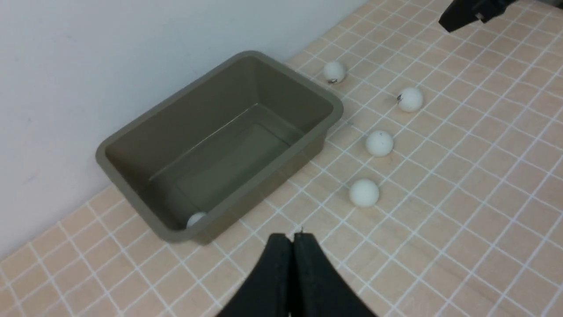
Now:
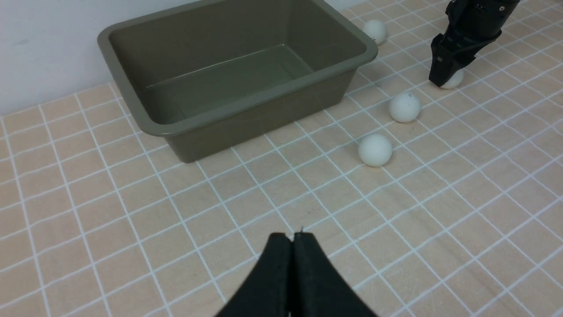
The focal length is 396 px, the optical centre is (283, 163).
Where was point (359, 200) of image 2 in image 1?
[362, 242]
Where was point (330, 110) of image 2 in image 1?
[316, 160]
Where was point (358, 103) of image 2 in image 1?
[338, 146]
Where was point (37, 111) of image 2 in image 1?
[58, 228]
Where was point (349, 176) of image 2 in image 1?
[348, 221]
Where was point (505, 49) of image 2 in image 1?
[456, 56]
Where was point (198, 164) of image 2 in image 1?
[214, 243]
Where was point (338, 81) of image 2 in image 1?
[318, 139]
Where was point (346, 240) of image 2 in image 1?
[360, 283]
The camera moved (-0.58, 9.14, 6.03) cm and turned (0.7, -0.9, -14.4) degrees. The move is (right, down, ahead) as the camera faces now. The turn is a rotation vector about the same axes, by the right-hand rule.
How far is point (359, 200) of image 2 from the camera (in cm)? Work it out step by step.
Match in image 1: (362, 242)
Lens distortion: small
Corrected for the turn = (362, 242) rotated by (-0.7, 0.9, 14.4) degrees = (346, 265)
Disparity in y = 265 - 200 = 65 px
Pixels from centre = 265 - 163 = 102 px
Depth = (focal length * move down - pixels from centre * move ahead) / disparity = (396 * 9.14 - 102 * 6.03) / 65 = (3619.44 - 615.06) / 65 = 3004.38 / 65 = 46.2 cm
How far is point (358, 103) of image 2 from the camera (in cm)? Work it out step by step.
Match in image 1: (338, 146)
Lens distortion: small
Corrected for the turn = (338, 146) rotated by (-0.7, 0.9, 14.4) degrees = (346, 166)
Disparity in y = 166 - 103 = 63 px
Pixels from centre = 166 - 163 = 3 px
Depth = (focal length * move down - pixels from centre * move ahead) / disparity = (396 * 9.14 - 3 * 6.03) / 63 = (3619.44 - 18.09) / 63 = 3601.35 / 63 = 57.2 cm
